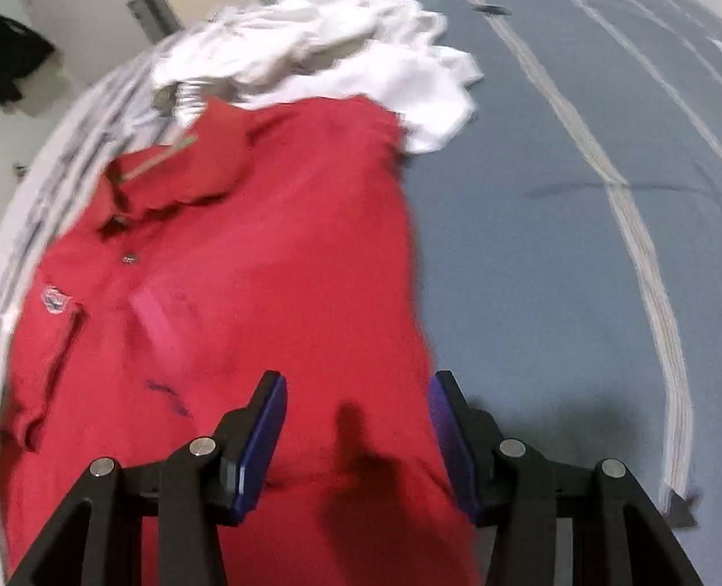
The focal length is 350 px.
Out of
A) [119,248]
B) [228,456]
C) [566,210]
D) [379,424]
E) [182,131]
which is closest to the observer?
[228,456]

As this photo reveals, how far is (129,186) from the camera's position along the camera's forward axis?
0.307 m

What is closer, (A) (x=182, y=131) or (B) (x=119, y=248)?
(B) (x=119, y=248)

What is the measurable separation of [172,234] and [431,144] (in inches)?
8.52

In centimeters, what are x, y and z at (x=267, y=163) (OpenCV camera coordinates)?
(-7.6, -10.5, 26.5)

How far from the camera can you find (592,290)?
6.48 inches

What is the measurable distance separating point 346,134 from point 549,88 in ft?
0.631

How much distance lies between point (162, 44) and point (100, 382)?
2.939 ft

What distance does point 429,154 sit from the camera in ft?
0.776

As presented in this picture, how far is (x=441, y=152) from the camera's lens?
0.773 ft

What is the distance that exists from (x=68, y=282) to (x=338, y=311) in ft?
1.039

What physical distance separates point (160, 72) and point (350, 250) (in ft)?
1.492

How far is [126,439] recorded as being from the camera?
184 mm

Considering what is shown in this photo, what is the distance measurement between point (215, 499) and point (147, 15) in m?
1.885

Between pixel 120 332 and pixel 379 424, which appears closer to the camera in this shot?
pixel 379 424

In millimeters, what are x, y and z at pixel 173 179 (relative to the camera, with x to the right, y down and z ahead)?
(-180, -108, 291)

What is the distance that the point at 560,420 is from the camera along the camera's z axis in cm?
14.3

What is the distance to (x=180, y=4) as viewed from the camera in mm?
934

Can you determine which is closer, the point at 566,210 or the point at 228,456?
the point at 228,456

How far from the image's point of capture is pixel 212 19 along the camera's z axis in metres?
0.448

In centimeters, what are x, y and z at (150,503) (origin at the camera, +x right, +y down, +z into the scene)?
(-4.9, 4.9, 6.0)

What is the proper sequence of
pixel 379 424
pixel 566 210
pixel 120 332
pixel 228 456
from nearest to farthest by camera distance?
pixel 228 456 < pixel 379 424 < pixel 566 210 < pixel 120 332

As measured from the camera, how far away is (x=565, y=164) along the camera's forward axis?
20.6 cm
